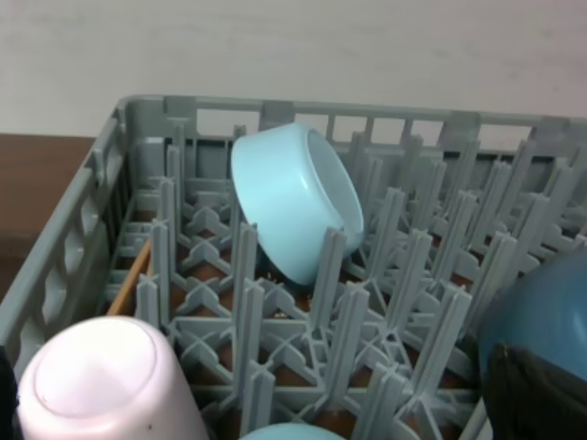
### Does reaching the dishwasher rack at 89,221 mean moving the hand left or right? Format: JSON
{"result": "left"}

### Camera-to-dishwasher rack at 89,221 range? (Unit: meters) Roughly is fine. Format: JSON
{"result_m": 0.32}

